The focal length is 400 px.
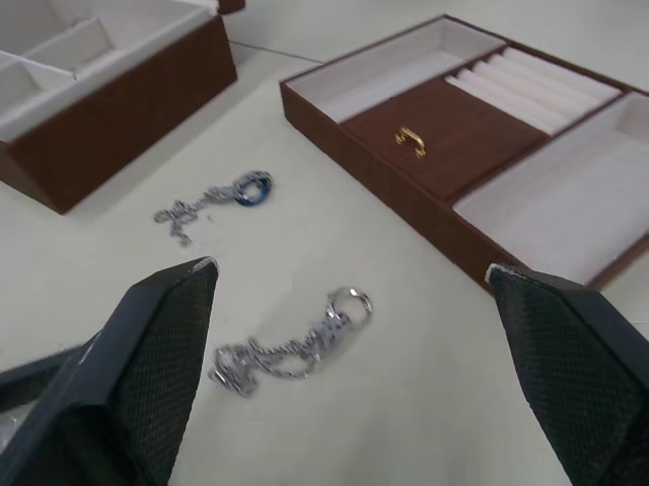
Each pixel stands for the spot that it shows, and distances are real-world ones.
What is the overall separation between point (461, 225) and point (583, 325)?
0.111m

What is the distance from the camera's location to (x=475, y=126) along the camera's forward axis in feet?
0.682

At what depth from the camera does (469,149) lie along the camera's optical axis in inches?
7.74

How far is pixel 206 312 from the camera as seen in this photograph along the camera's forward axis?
3.72 inches

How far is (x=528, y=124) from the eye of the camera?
207 mm

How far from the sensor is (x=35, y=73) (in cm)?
30.9

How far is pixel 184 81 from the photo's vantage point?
0.891 ft

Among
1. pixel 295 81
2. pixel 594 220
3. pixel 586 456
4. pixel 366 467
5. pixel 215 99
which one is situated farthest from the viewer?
pixel 215 99

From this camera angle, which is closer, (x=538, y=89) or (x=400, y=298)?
(x=400, y=298)

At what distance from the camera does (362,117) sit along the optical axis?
226 millimetres

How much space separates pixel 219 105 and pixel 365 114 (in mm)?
126

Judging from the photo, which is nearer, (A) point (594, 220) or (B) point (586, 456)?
(B) point (586, 456)

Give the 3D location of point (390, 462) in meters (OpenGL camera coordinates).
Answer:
(0.024, -0.075, -0.135)

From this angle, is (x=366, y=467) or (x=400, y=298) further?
(x=400, y=298)

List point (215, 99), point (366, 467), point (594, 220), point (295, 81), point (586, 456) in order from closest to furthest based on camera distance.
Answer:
1. point (586, 456)
2. point (366, 467)
3. point (594, 220)
4. point (295, 81)
5. point (215, 99)

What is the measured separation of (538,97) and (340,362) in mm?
186

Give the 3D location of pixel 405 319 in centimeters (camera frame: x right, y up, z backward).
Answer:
(3.6, -3.3, -17.2)

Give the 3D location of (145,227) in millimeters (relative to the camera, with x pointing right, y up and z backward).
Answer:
(-98, 9, -220)

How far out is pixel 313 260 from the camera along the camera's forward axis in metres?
0.196

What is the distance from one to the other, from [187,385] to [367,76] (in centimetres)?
26.1

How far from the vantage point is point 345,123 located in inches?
8.91

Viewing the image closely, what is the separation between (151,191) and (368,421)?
7.12 inches

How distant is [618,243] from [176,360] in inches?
8.09
